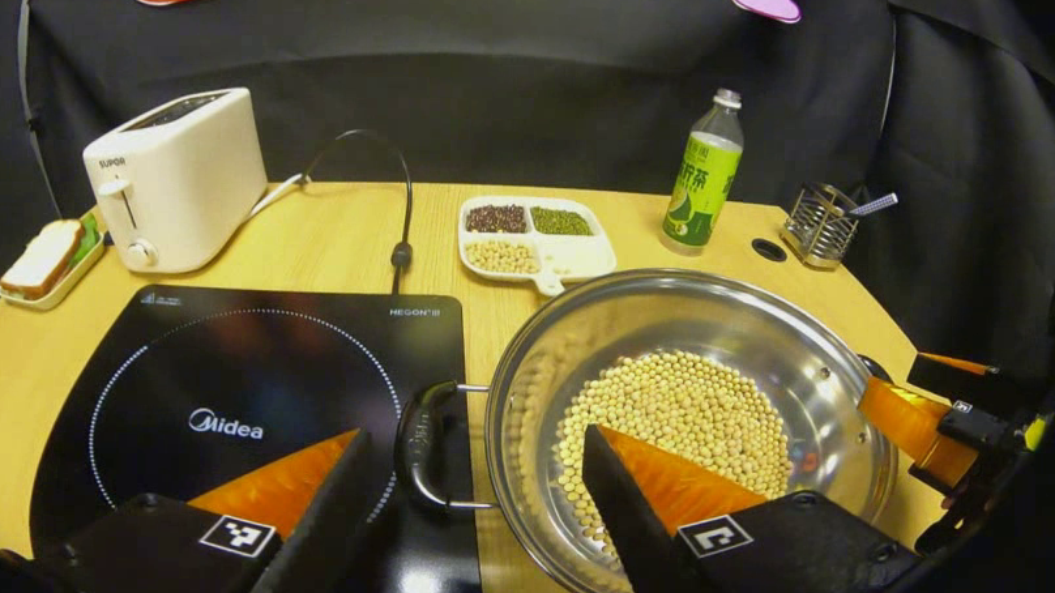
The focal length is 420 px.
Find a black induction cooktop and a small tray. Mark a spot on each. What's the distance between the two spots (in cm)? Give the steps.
Black induction cooktop: pixel (234, 374), depth ≈ 20.4 cm
Small tray: pixel (576, 256), depth ≈ 38.8 cm
Gap across the image ≈ 24.6 cm
Depth gap = 38.8 - 20.4 = 18.4 cm
Distance = sqrt(gap across the image^2 + depth gap^2) = sqrt(24.6^2 + 18.4^2) = 30.7 cm
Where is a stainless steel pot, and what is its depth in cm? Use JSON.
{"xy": [640, 311], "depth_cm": 26.5}
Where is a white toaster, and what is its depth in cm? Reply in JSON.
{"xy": [175, 167], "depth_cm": 28.4}
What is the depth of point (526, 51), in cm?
53.7
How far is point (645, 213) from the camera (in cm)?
51.0
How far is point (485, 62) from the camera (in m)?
0.544
